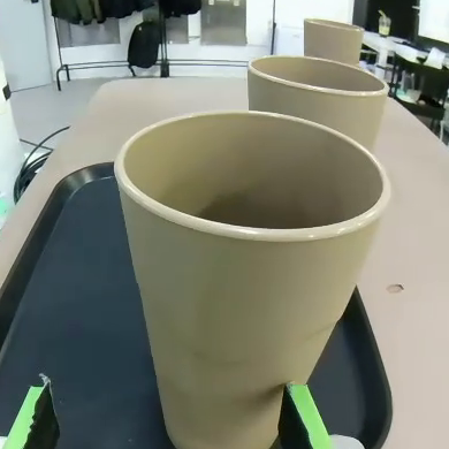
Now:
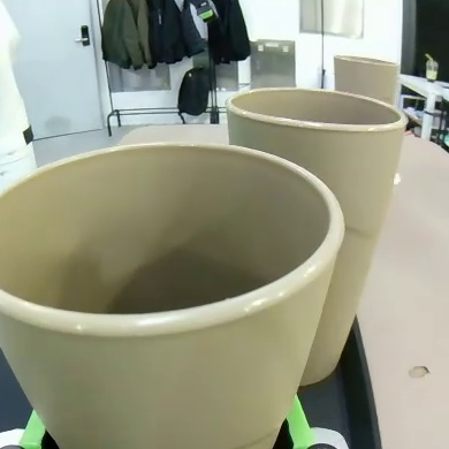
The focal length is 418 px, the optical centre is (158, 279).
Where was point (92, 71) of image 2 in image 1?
[41, 28]
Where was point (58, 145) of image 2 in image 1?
hidden
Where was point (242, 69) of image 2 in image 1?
[192, 23]
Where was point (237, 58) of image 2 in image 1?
[188, 11]
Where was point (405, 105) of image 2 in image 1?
[357, 58]
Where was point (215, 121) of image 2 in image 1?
[166, 73]
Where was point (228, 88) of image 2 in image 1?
[177, 40]
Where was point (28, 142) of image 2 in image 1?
[6, 98]
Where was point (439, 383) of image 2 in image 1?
[412, 299]
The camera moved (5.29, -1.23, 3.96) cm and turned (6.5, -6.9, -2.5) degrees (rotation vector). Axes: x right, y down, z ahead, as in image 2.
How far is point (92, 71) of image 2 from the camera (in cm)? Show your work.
Same point in image 1: (41, 28)
Lens distortion: too large to triangulate
Depth by eye ~ 368.9 cm
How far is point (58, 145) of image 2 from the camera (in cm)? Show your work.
Same point in image 1: hidden, so can't triangulate
Depth by eye ~ 382.3 cm
